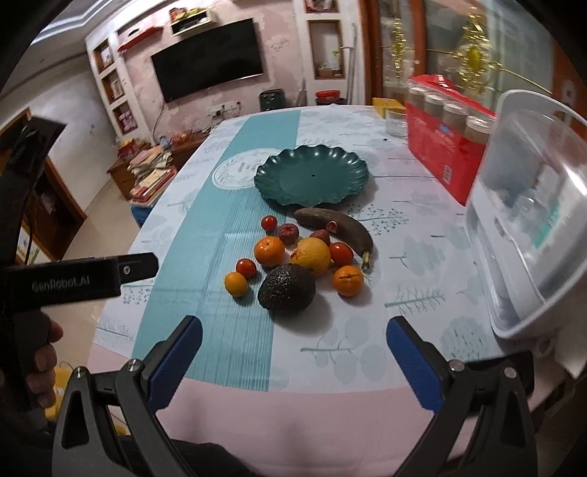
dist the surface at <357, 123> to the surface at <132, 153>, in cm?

226.8 cm

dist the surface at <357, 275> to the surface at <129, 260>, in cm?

24.4 cm

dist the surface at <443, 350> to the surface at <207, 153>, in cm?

79.3 cm

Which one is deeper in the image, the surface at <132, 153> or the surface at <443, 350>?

the surface at <132, 153>

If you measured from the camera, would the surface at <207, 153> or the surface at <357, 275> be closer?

the surface at <357, 275>

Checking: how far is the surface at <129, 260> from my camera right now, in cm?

11.5 cm

